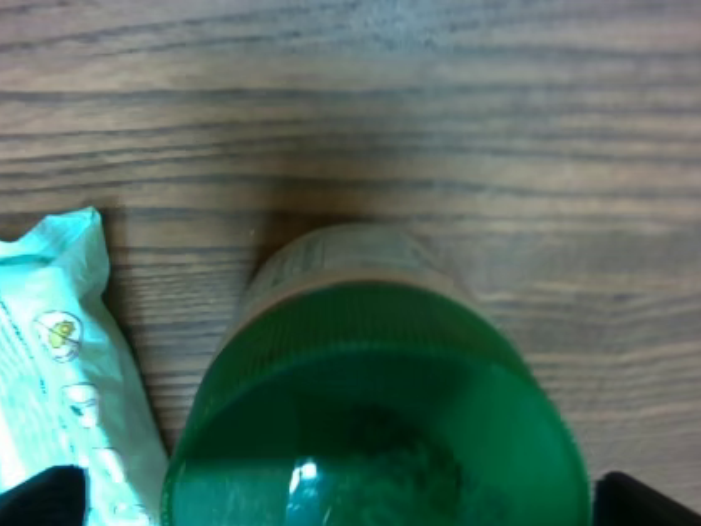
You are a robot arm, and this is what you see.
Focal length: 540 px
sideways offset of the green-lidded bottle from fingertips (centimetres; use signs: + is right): 0.6
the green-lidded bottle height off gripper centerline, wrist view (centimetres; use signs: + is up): 1.2
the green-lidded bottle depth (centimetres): 8.1
